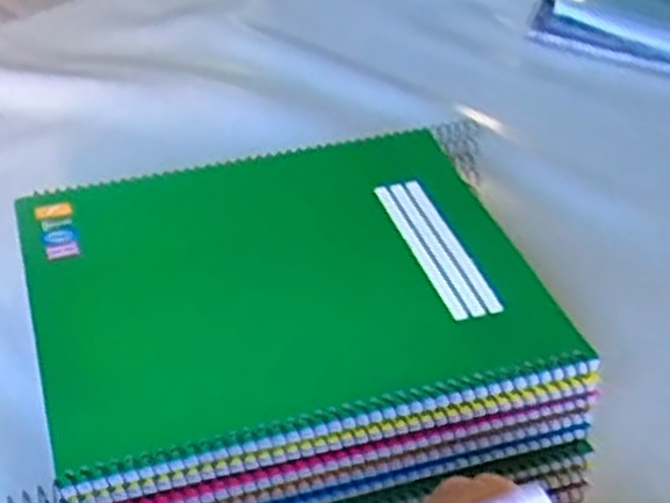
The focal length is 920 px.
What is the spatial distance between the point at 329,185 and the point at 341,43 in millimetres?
402

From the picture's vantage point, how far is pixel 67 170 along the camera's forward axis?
2.310 ft

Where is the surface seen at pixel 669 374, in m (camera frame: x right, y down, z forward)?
(0.205, 0.076, 0.574)

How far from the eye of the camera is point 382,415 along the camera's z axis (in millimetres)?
398

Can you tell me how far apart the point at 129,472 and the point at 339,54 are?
58.6cm

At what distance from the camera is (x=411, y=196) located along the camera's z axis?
516mm

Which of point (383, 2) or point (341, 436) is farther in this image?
point (383, 2)

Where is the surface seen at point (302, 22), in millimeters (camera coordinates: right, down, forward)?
(-33, -226, 919)

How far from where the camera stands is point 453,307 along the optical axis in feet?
1.480

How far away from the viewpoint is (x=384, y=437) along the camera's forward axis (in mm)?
409

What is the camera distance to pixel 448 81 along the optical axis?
84.1 cm

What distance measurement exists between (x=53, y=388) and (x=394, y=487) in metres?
0.165

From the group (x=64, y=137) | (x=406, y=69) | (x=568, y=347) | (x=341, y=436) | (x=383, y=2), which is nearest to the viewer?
(x=341, y=436)

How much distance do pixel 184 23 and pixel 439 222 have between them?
54.3cm

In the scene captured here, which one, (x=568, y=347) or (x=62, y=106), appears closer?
(x=568, y=347)

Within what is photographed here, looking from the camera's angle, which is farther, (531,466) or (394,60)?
(394,60)

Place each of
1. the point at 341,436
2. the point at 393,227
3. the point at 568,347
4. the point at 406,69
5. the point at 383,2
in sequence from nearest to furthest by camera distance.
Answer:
1. the point at 341,436
2. the point at 568,347
3. the point at 393,227
4. the point at 406,69
5. the point at 383,2

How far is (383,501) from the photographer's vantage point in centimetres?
43.1

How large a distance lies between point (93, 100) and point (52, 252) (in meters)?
0.341

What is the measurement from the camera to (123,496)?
375mm

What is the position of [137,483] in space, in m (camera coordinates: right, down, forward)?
(-0.083, 0.097, 0.375)

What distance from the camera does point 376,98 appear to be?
809 mm

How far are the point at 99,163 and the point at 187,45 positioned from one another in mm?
233
